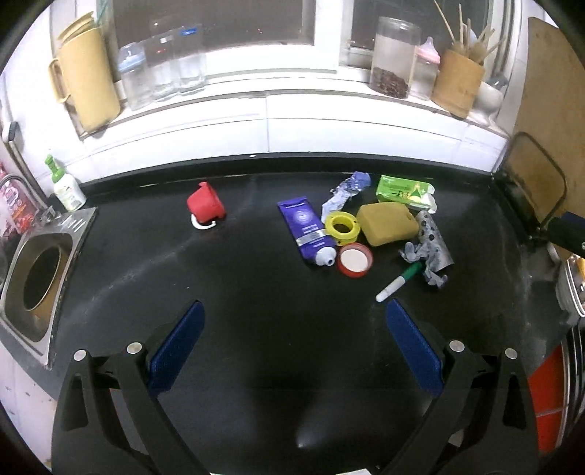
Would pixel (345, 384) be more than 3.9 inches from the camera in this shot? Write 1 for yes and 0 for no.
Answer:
1
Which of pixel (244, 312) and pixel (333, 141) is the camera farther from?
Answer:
pixel (333, 141)
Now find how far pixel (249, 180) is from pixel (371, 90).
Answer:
about 11.9 inches
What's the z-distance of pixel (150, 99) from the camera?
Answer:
about 12.6 inches
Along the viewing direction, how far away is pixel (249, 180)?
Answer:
about 17.1 inches
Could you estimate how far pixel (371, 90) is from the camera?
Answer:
about 13.5 inches
